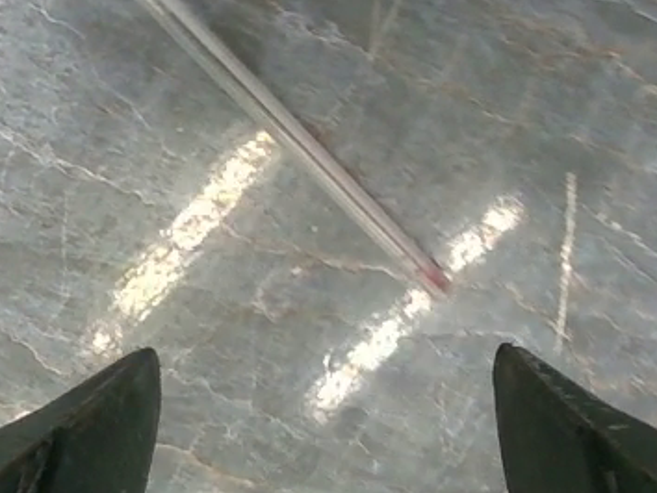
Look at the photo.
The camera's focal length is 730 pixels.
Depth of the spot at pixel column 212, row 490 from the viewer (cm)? It's 25.2 cm away.
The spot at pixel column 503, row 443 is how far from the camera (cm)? It's 14.2 cm away.
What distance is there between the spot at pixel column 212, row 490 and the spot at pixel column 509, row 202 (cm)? Close to 14.1 cm.
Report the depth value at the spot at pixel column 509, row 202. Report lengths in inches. Approximately 8.6 in.
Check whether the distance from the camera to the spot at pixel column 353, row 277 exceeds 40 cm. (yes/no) No.
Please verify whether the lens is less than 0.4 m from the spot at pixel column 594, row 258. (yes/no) Yes.
